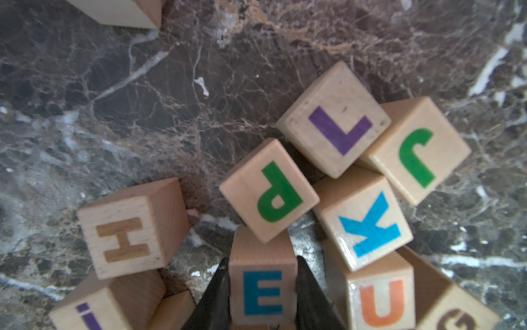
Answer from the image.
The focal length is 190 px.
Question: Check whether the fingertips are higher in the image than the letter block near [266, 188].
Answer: No.

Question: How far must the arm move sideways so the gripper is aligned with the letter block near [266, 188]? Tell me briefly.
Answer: Measured sideways from the fingers, the position of the letter block near [266, 188] is 0.3cm right.

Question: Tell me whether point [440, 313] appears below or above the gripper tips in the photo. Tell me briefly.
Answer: In the photo, point [440, 313] is below the gripper tips.

